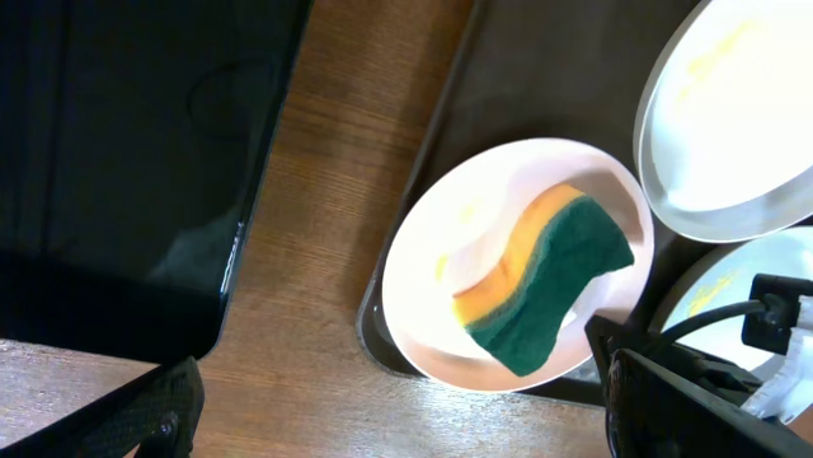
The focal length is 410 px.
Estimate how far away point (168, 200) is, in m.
0.231
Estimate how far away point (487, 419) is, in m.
0.344
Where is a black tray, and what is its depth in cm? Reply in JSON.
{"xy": [554, 61], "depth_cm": 24.3}
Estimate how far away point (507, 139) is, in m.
0.255
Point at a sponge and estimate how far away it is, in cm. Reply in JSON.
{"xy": [568, 246], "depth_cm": 24.9}
